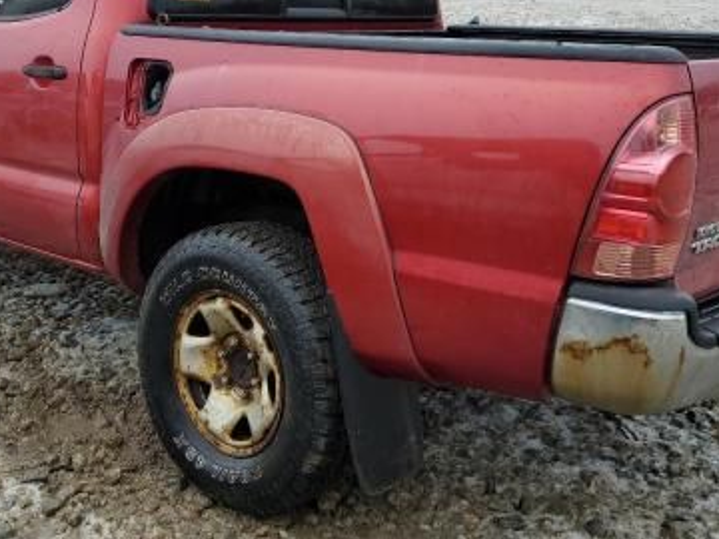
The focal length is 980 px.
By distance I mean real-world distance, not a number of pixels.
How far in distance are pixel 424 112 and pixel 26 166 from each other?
171cm

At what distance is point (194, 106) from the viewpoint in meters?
2.70

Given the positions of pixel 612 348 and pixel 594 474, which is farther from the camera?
pixel 594 474

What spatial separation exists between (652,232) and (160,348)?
1511 millimetres

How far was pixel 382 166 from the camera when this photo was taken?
2.31 meters

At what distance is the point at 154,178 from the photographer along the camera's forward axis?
2.80m

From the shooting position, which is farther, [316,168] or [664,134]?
[316,168]

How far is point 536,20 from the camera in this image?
51.6ft

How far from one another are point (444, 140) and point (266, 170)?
537 millimetres

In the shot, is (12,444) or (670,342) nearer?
(670,342)

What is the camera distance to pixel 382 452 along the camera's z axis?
260cm

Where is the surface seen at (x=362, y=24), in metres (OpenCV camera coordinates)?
(0.01, -0.98, 3.90)

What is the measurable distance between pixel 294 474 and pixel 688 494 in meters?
1.25

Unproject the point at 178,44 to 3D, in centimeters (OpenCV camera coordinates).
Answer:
(-52, -65, 278)

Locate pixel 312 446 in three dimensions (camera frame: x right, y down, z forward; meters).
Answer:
(-0.12, 0.46, 2.59)

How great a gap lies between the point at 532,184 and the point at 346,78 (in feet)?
1.88

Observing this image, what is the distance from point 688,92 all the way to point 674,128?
0.26 feet

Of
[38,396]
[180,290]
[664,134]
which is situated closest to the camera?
[664,134]

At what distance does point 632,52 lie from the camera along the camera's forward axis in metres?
2.01

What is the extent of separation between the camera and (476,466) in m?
3.19

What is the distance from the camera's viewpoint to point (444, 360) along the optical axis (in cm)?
235

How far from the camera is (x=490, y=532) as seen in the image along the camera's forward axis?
2.85m

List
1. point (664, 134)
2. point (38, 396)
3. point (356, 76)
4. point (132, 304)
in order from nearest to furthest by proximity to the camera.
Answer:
point (664, 134), point (356, 76), point (38, 396), point (132, 304)
